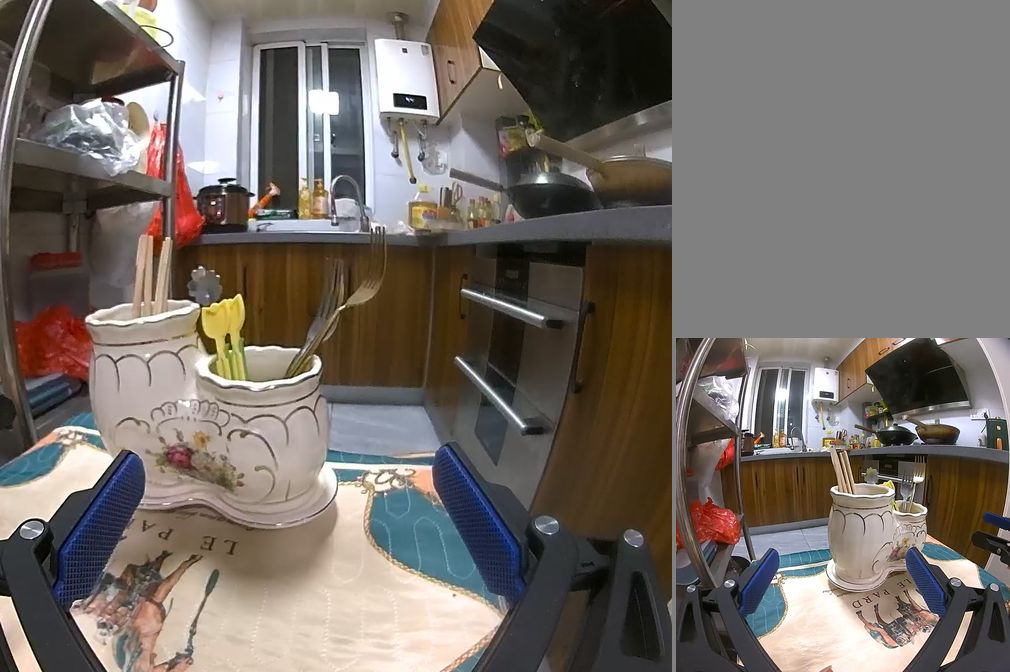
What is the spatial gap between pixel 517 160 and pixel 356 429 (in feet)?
4.98

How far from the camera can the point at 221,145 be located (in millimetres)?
1827

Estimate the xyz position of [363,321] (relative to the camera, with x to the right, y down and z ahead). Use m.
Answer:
(0.121, -0.066, 1.618)

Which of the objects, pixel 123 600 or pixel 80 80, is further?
pixel 80 80

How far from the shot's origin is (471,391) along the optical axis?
3.440 ft

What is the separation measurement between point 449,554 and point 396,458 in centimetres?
12.8

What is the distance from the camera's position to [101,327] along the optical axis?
188 mm

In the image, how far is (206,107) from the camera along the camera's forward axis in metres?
1.76

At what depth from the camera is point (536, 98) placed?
3.387ft

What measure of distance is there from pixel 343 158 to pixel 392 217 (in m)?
0.52

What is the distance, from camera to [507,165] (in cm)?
158.9

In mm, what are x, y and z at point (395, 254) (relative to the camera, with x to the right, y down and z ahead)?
(266, -356, 1549)

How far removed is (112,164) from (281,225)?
152.4 cm

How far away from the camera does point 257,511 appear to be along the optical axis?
0.22 meters

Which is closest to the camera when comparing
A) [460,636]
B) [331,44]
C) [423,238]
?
[460,636]

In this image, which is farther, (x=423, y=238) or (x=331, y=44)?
(x=331, y=44)

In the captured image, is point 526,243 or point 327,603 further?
point 526,243

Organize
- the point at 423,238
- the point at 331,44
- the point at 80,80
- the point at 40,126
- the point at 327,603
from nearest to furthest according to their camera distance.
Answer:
1. the point at 327,603
2. the point at 40,126
3. the point at 80,80
4. the point at 423,238
5. the point at 331,44

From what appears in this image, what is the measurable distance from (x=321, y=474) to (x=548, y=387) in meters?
0.55

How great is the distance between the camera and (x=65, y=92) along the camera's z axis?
651mm

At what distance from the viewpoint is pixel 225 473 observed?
0.677ft

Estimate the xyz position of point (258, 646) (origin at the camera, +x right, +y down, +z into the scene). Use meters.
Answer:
(-0.034, 0.161, 0.133)

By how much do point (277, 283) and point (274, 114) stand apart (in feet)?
4.30
